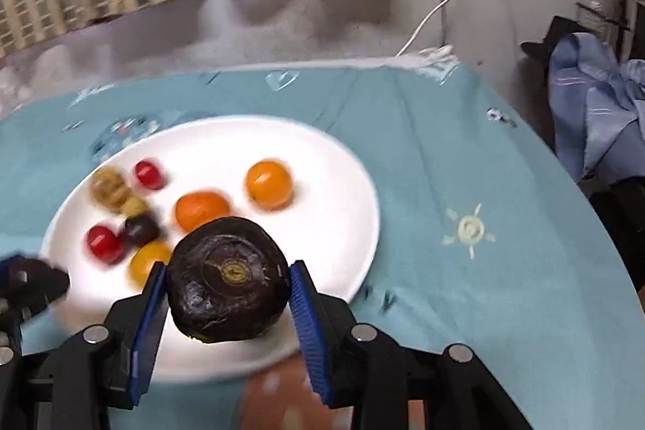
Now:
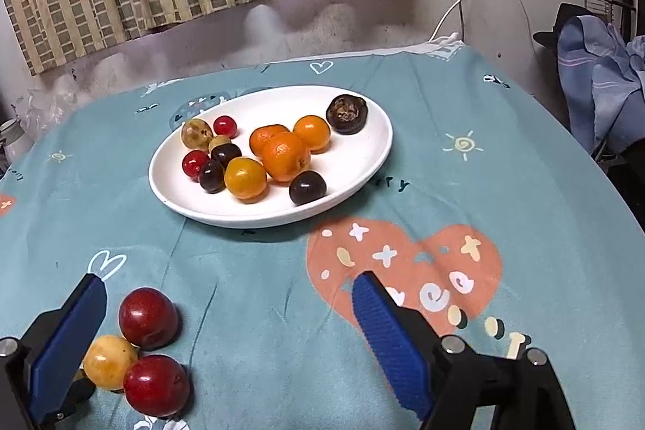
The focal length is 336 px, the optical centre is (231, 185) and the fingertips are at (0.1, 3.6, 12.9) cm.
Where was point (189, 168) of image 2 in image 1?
[91, 250]
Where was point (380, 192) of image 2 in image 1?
[354, 312]
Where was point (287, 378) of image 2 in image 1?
out of view
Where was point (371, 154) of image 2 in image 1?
[345, 247]
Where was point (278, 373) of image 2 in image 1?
out of view
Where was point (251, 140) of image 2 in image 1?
[176, 211]
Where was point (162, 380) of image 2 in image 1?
out of view
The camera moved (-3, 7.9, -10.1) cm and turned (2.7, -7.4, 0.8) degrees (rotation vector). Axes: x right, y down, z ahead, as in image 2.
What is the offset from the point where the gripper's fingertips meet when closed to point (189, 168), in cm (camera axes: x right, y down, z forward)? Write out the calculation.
In image 1: (91, 250)
Lens distortion: small
Corrected for the turn = (91, 250) rotated by (-2.7, 7.4, -0.8) degrees = (139, 265)
Disparity in y = 265 - 168 = 97 px
Pixels from centre = 265 - 185 = 80 px
Depth = (focal length × move down - pixels from centre × move ahead) / disparity = (336 × 7.9 - 80 × (-10.1)) / 97 = (2654.4 - (-808)) / 97 = 3462.4 / 97 = 35.7 cm
Right of the camera ≈ -4.6 cm
Down from the camera ≈ -1.9 cm
From the fingertips = (right, down, depth) - fingertips = (-4.6, -1.9, 35.7) - (0.1, 3.6, 12.9) = (-4.7, -5.5, 22.8) cm
Would closing now pinch that exact spot? no
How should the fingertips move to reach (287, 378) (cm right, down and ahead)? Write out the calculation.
In image 1: out of view, so can't triangulate
Estimated depth ≈ 16.9 cm
Right of the camera ≈ 3.2 cm
Down from the camera ≈ 11.1 cm
From the fingertips = (right, down, depth) - fingertips = (3.2, 11.1, 16.9) - (0.1, 3.6, 12.9) = (3.1, 7.5, 4.0) cm
Would closing now pinch that exact spot? no
